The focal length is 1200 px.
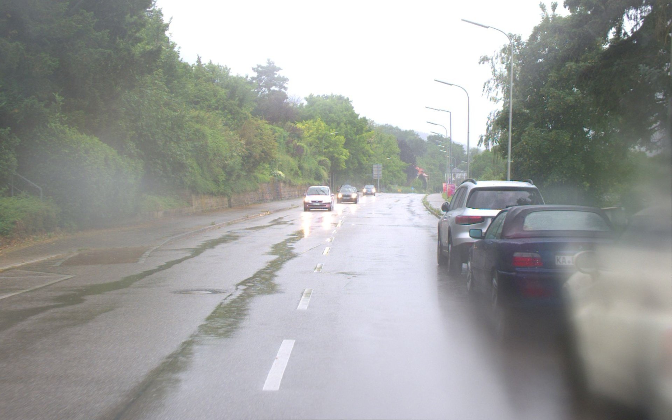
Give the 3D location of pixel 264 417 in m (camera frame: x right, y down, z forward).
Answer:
(-0.45, 1.38, 7.88)

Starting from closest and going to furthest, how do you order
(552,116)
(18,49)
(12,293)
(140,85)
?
(12,293) → (18,49) → (140,85) → (552,116)

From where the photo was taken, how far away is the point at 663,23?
94.9ft

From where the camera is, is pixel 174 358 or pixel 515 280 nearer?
pixel 174 358

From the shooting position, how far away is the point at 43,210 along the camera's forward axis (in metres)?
32.5

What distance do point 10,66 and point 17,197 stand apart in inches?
151

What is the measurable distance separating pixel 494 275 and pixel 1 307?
637 cm

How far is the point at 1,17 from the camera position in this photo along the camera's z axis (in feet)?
113

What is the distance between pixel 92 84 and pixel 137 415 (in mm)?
30860

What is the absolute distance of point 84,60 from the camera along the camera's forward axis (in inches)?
1425

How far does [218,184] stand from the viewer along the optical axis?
60636 mm

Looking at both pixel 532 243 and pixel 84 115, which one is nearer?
pixel 532 243

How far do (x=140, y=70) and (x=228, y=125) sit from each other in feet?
84.7

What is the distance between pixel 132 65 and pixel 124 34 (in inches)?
75.3

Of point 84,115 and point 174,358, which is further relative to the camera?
point 84,115

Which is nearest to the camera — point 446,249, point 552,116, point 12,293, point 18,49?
point 12,293

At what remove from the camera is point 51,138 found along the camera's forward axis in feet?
116

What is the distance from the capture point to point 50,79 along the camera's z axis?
36204 mm

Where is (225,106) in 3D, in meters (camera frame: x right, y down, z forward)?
(-6.74, -6.15, 74.46)

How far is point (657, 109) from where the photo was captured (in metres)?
29.8

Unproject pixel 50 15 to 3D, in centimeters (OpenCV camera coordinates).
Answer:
(-837, -557, 3544)

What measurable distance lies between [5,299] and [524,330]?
297 inches

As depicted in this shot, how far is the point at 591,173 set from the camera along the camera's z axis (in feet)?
220
